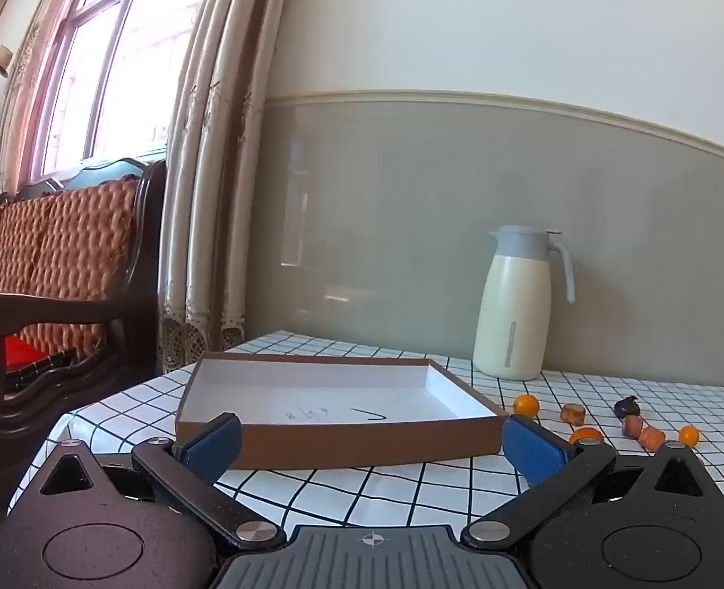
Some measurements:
The real-world distance between pixel (692, 177) and the brown box at (369, 441) is approximately 911 millimeters.
The real-world distance between pixel (523, 188) and pixel (623, 428) is approximately 527 millimeters.
The real-world distance between pixel (379, 501) and pixel (286, 409) is approximately 200 millimeters.
